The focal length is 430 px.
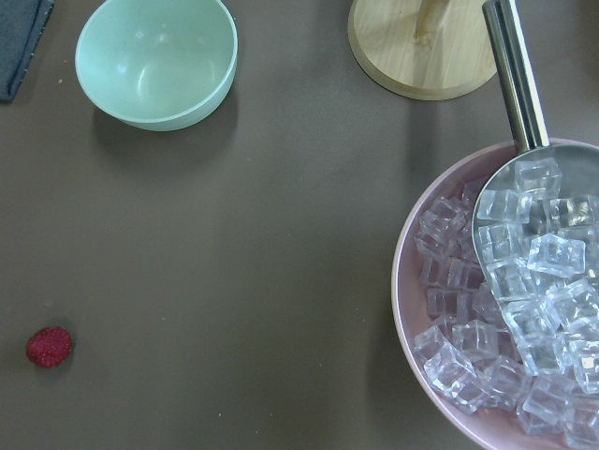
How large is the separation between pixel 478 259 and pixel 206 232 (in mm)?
220

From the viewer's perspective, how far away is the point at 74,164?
395 mm

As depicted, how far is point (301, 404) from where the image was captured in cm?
33.9

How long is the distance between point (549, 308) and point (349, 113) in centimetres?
22.8

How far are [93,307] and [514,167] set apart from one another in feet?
1.111

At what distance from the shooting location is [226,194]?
38.2 cm

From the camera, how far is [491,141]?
38.3cm

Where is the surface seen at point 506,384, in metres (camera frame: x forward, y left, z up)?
(0.281, -0.134, -0.105)

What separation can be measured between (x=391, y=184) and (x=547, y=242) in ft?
0.461

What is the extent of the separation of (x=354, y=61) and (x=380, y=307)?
22.8 cm

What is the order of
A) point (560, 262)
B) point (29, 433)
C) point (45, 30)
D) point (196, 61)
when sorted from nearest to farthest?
point (560, 262)
point (29, 433)
point (196, 61)
point (45, 30)

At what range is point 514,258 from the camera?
0.269m

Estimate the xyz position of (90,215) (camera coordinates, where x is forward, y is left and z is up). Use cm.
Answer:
(38.2, 18.6, 0.7)

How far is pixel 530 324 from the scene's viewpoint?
26.3 centimetres

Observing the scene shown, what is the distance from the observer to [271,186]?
382mm

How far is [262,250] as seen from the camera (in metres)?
0.369

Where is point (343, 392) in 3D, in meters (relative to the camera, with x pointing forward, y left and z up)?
(0.339, -0.034, -0.132)

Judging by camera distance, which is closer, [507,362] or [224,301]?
[507,362]

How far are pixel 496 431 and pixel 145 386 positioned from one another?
25.9cm

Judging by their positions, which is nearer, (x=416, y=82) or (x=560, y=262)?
(x=560, y=262)

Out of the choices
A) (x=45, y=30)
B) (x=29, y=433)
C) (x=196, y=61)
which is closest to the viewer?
(x=29, y=433)

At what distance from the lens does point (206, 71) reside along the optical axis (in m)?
0.396
